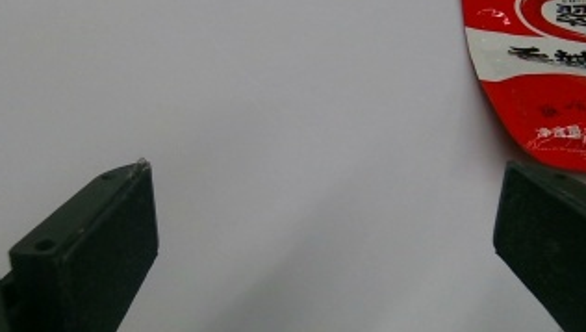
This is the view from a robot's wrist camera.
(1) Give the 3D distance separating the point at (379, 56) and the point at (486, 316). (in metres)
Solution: 0.149 m
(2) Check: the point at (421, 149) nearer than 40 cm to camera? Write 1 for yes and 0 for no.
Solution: 1
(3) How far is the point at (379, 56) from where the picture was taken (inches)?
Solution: 9.3 in
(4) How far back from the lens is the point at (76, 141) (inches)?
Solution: 7.5 in
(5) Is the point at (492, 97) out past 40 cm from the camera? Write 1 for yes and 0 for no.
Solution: 0
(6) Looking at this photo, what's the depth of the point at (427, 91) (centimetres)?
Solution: 22.0 cm
